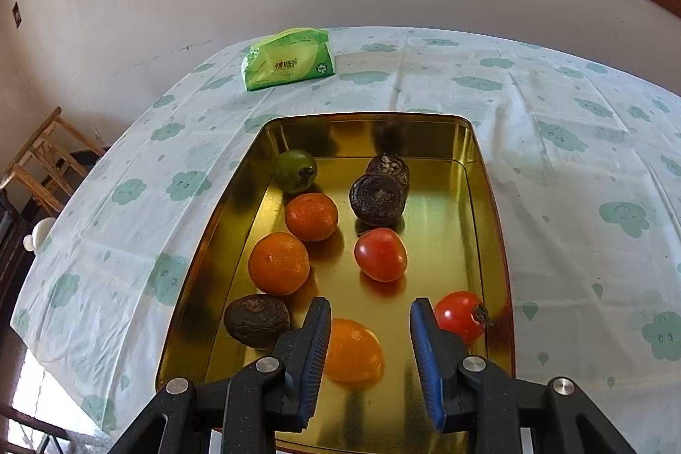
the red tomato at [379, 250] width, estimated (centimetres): 3.0
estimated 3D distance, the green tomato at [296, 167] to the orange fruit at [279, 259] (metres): 0.085
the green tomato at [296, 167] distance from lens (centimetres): 23.3
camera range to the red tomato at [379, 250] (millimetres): 185
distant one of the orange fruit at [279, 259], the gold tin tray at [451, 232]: gold tin tray
